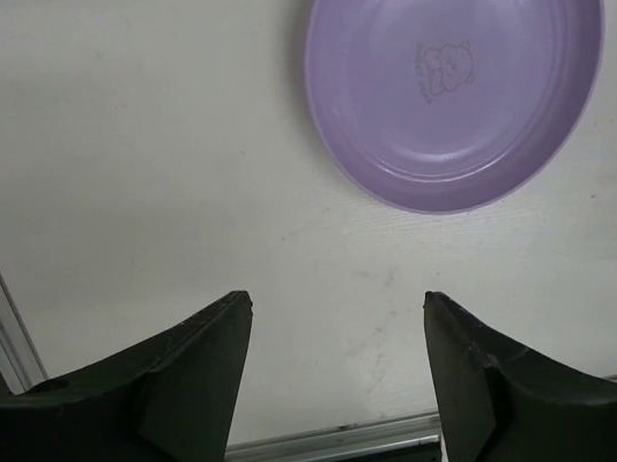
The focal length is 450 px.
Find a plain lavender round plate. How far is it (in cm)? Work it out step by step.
Location: (450, 76)
Edges: (307, 90), (591, 90)
Apparent span = 591 - 307 = 284 px
True span: about 19.3 cm
Depth = focal length * true span / apparent span = 450 * 19.3 / 284 = 30.6 cm
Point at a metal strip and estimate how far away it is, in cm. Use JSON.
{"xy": [344, 441], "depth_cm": 45.6}
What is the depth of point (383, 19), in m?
0.28
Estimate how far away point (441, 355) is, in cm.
11.7
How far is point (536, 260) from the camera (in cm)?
39.6
